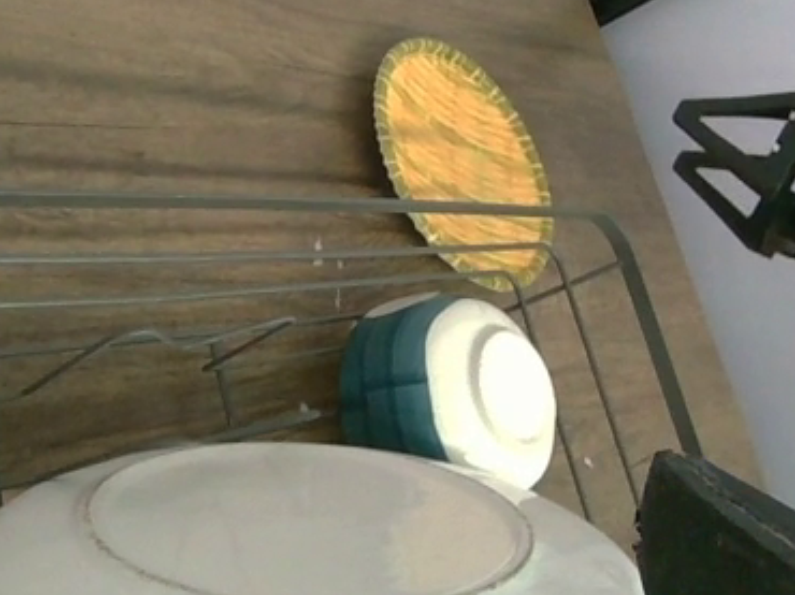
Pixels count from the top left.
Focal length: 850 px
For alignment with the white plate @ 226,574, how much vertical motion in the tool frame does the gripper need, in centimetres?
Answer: For the arm to point straight at the white plate @ 226,574, its up/down shift in the gripper's own frame is 9.8cm down.
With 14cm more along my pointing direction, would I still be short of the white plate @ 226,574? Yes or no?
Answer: no
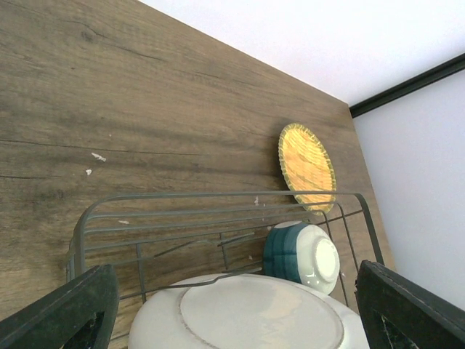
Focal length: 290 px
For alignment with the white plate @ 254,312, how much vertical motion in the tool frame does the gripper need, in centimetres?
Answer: For the arm to point straight at the white plate @ 254,312, its up/down shift in the gripper's own frame is 12.1cm down.
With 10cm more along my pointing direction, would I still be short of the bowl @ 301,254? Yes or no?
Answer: yes
